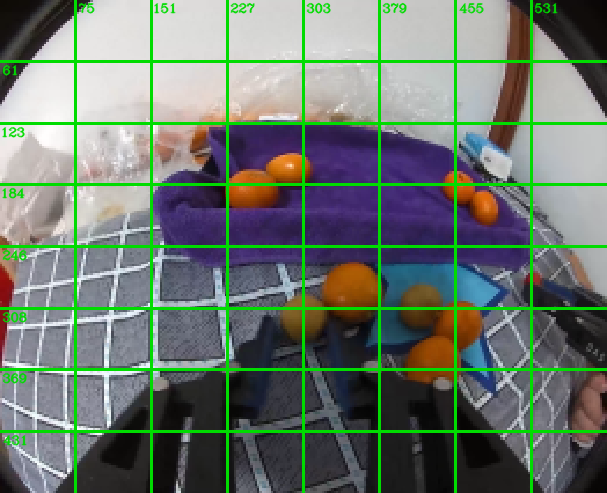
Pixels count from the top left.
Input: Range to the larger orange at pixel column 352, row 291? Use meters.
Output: 0.116 meters
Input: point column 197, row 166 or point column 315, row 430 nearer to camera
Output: point column 315, row 430
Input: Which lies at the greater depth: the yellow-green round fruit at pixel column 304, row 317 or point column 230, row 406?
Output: the yellow-green round fruit at pixel column 304, row 317
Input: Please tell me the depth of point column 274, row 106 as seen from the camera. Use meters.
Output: 0.297 meters
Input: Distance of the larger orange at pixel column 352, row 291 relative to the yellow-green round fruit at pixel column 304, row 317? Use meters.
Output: 0.028 meters
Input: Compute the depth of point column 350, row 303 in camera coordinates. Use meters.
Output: 0.115 meters
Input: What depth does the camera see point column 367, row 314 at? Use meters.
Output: 0.119 meters
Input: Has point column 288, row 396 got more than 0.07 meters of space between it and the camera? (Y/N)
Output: Y
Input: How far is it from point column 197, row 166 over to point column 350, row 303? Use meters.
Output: 0.169 meters
